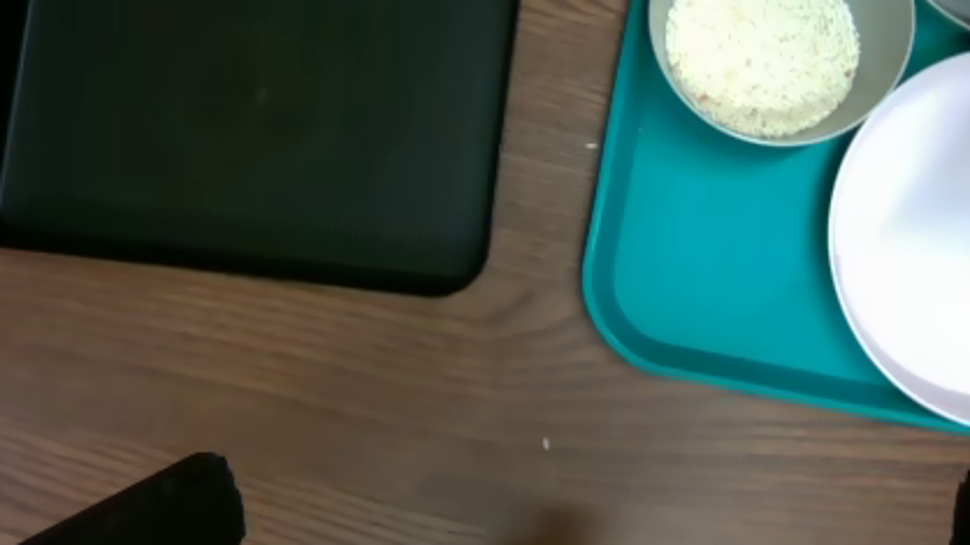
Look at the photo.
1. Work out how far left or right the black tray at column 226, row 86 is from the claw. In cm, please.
19 left
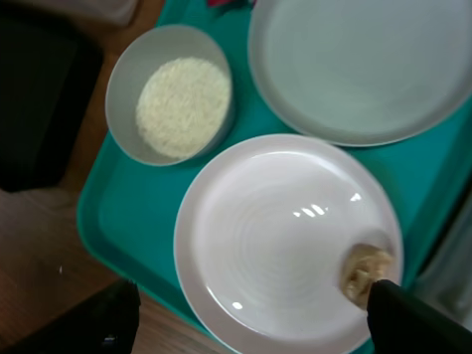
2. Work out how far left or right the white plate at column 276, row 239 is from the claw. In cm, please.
2 right
